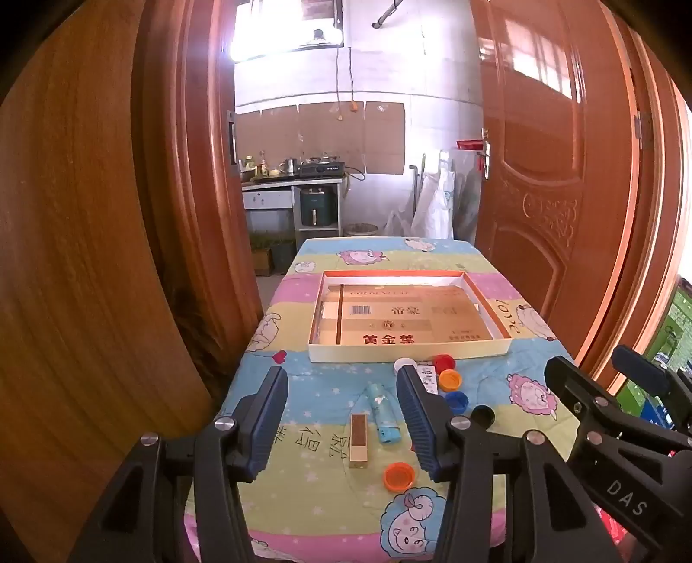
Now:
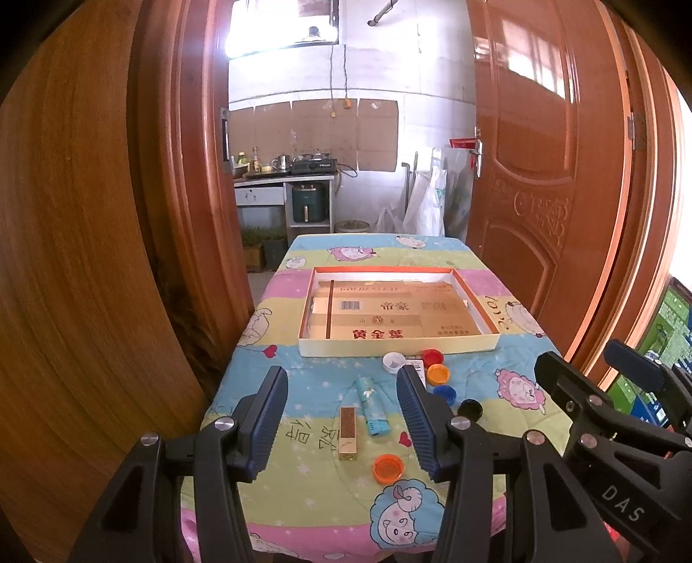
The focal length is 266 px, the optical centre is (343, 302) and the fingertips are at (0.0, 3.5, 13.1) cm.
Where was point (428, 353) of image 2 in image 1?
[440, 358]
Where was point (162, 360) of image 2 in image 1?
[168, 365]
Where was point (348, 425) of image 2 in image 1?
[359, 433]
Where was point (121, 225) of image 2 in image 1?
[126, 229]
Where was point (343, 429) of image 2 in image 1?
[353, 437]
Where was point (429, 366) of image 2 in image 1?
[441, 371]
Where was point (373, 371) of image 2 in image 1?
[384, 377]
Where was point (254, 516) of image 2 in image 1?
[261, 524]
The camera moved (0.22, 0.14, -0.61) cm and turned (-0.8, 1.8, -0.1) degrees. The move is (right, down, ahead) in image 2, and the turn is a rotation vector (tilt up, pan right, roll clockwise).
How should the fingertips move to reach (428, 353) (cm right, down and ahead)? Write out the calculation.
Same point in image 1: (440, 358)
Lens distortion: small
Without the rotation = (440, 358) rotated by (0.8, -1.8, 0.1) degrees = (430, 354)
Disparity in x = 430 − 428 = 2 px, too small to triangulate
Estimated depth ≈ 35.3 cm
Right of the camera ≈ 11.8 cm
Down from the camera ≈ 7.0 cm
From the fingertips = (right, down, depth) − fingertips = (11.8, 7.0, 35.3) − (0.0, 3.5, 13.1) = (11.8, 3.5, 22.2) cm
If I closed now, would that point be between the fingertips? no
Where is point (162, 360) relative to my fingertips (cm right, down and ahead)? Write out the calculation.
Same point in image 1: (168, 365)
Lens distortion: too large to triangulate
Estimated depth ≈ 22.3 cm
Right of the camera ≈ -18.7 cm
Down from the camera ≈ 6.0 cm
From the fingertips = (right, down, depth) − fingertips = (-18.7, 6.0, 22.3) − (0.0, 3.5, 13.1) = (-18.7, 2.5, 9.2) cm
If I closed now, would that point be between the fingertips? no
